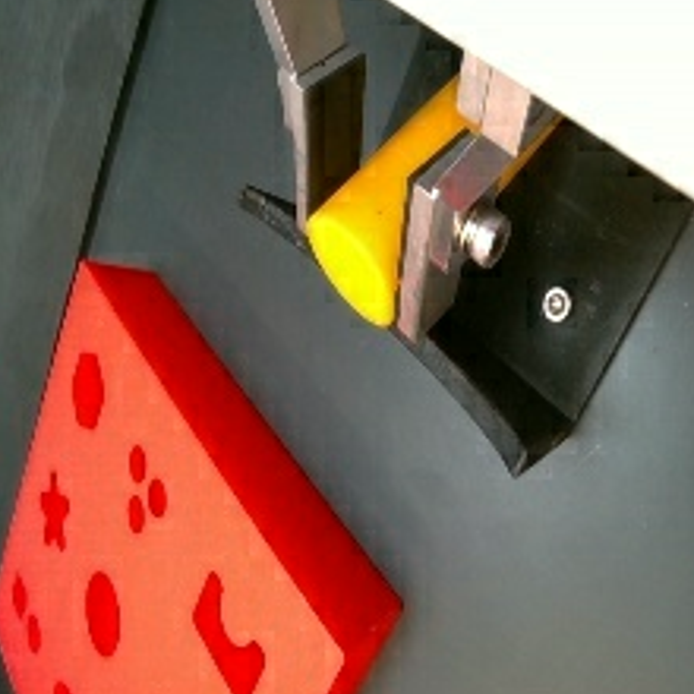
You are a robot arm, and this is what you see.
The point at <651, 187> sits 16.9 cm from the camera.
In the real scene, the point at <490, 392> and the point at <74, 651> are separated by 28.2 cm, point to point.
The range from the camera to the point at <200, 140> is 30.6 cm.
